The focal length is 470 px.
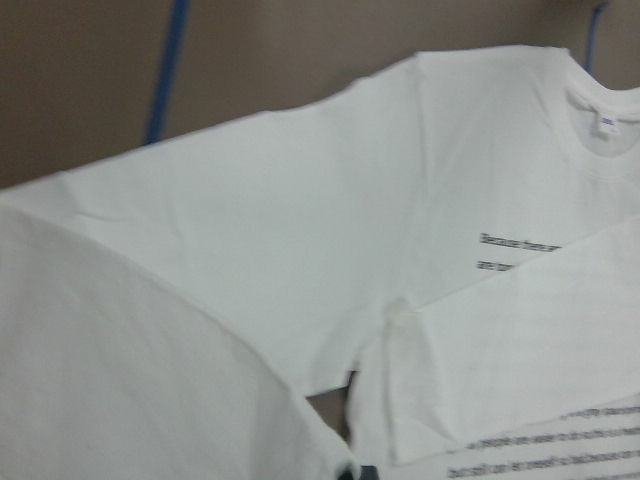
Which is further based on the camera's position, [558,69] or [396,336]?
[558,69]

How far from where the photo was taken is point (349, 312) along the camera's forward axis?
34.3 cm

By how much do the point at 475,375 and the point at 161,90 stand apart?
0.320 metres

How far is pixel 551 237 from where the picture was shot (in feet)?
1.389

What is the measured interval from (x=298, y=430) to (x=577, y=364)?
32.7 centimetres

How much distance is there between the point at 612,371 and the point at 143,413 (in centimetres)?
42.3

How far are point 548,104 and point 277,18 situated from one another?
0.262m

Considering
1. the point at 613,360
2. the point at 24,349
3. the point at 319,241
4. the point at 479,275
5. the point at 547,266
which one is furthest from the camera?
the point at 613,360

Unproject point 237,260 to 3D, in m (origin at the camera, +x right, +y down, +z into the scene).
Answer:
(-0.056, 0.012, 0.313)

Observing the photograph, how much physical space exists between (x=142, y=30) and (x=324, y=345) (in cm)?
24.2

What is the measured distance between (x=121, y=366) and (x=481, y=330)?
0.275 meters

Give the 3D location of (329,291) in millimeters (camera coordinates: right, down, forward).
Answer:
(7, 35, 338)

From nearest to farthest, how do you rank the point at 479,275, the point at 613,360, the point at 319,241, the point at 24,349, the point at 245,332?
1. the point at 24,349
2. the point at 245,332
3. the point at 319,241
4. the point at 479,275
5. the point at 613,360

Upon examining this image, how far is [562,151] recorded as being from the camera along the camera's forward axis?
0.433 meters

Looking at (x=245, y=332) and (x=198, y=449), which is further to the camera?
(x=245, y=332)

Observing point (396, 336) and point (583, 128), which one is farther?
point (583, 128)

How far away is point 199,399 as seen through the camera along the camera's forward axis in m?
0.284

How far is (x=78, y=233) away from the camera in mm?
277

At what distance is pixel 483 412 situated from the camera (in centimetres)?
38.4

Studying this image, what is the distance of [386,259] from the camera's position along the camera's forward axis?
357mm

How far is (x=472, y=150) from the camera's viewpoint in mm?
393

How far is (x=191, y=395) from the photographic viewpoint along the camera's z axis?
285 mm

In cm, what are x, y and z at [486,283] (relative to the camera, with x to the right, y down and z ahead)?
(14.0, 3.4, 39.2)
